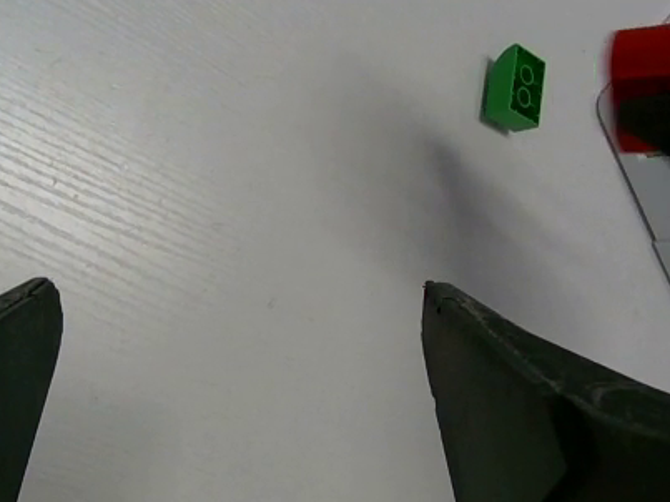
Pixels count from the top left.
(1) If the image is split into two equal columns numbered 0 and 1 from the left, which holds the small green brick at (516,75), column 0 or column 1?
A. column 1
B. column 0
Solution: A
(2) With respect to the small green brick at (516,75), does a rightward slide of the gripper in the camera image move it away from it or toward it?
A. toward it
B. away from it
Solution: A
